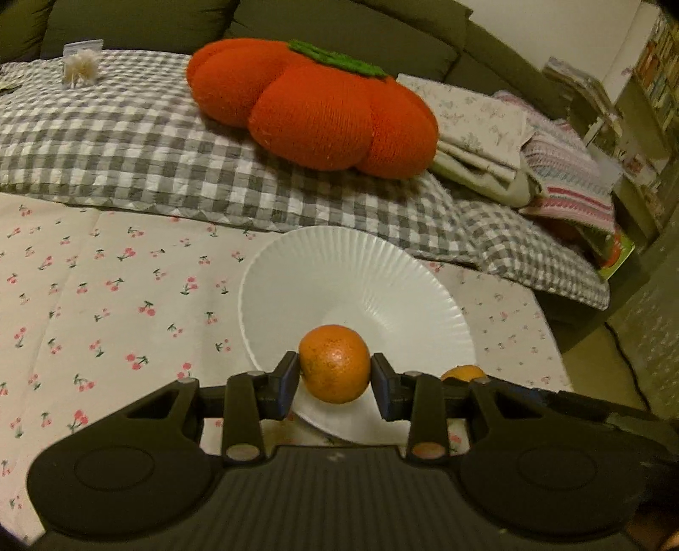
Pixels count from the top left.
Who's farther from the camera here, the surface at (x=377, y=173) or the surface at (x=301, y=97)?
The surface at (x=377, y=173)
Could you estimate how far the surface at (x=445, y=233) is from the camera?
Approx. 40.9 centimetres
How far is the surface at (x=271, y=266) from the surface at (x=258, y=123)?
Approx. 14.5 centimetres
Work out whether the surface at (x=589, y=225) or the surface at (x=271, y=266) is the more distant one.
The surface at (x=589, y=225)
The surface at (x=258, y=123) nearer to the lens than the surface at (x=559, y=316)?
Yes
